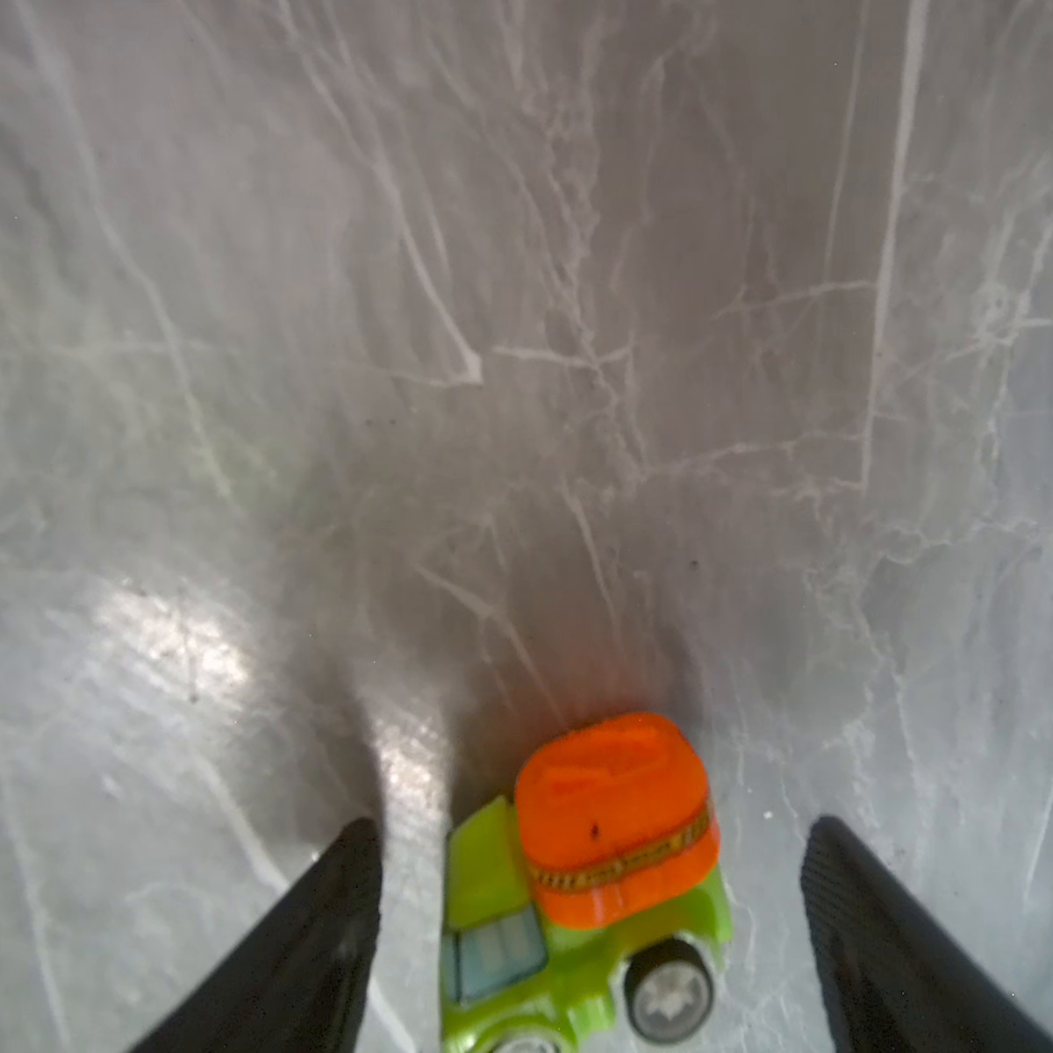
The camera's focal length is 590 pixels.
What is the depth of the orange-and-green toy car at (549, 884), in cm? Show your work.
True size ≈ 4.1 cm
Opposite edges: (446, 887), (722, 880)
Size in pixels = √((722 − 446)² + (887 − 880)²) = 276 px
Distance from the camera = focal length × true size / size in pixels = 590 × 4.1 / 276 = 8.8 cm
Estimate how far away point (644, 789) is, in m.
0.088
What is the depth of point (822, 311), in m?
0.094
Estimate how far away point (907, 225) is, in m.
0.094
